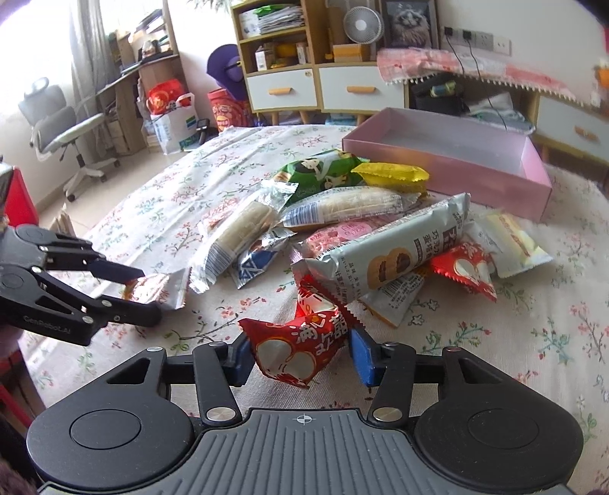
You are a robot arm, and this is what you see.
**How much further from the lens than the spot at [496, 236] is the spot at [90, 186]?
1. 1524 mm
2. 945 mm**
1. 1524 mm

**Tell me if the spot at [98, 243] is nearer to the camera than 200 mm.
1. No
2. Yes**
1. No

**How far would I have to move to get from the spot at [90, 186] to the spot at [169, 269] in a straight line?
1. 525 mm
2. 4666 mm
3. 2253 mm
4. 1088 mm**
3. 2253 mm

